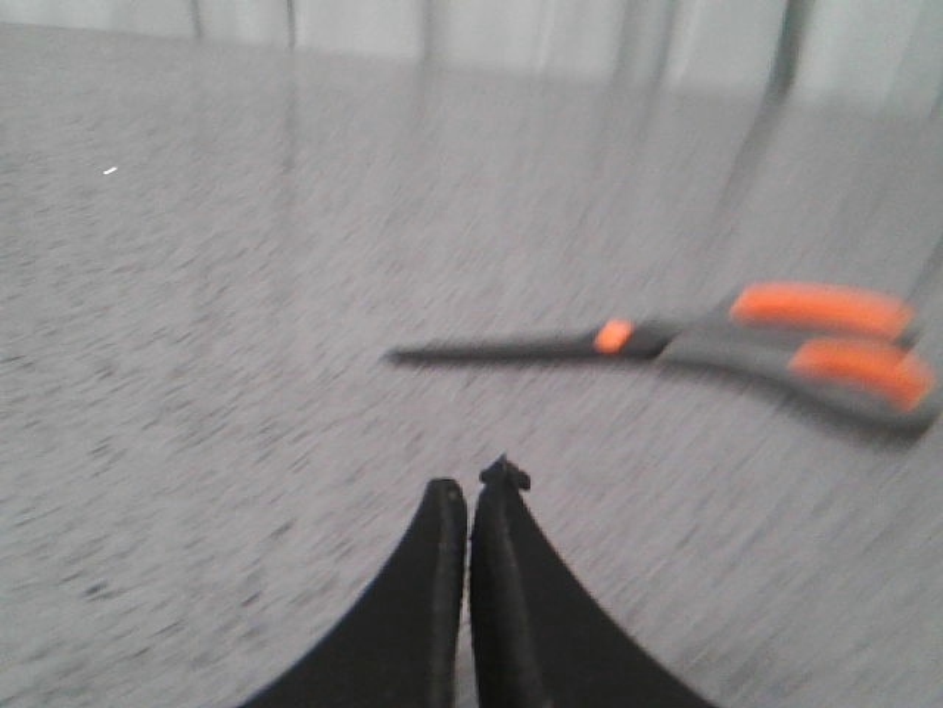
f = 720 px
From the wrist camera, does the scissors show up left or right of the gripper? -> right
Along the tool's pointing axis, how far past the tip is the scissors? -> 16 centimeters
